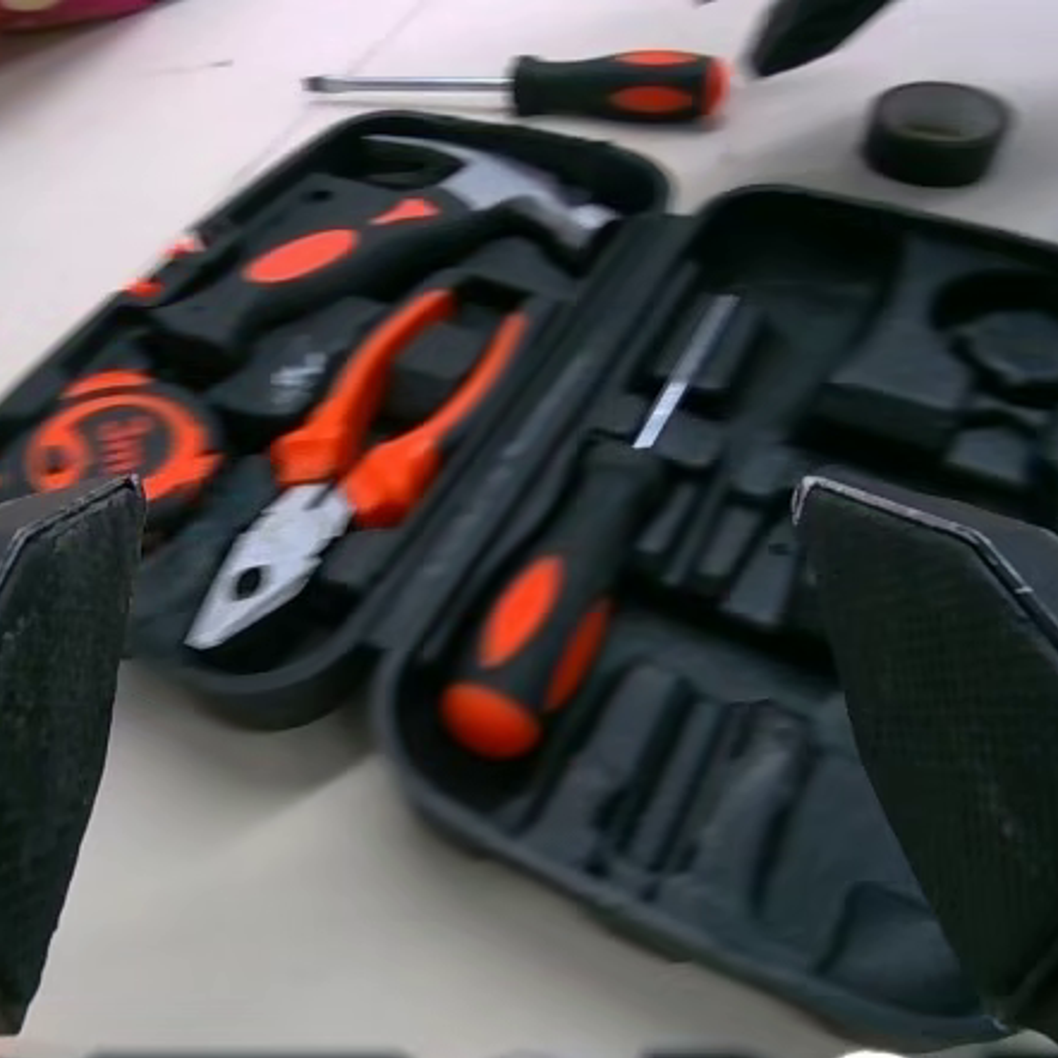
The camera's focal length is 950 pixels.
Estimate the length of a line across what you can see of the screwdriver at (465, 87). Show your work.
True span ~ 19.4 cm
Edges: (305, 87), (726, 87)
Apparent span = 726 - 305 = 421 px
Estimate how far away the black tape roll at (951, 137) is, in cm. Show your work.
True span ~ 4.8 cm
Edges: (869, 119), (998, 148)
Apparent span = sqrt((998 - 869)**2 + (148 - 119)**2) = 132 px
Depth = focal length * true span / apparent span = 950 * 4.8 / 132 = 34.5 cm
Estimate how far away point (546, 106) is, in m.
0.403
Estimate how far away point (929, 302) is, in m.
0.285
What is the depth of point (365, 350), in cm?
28.7
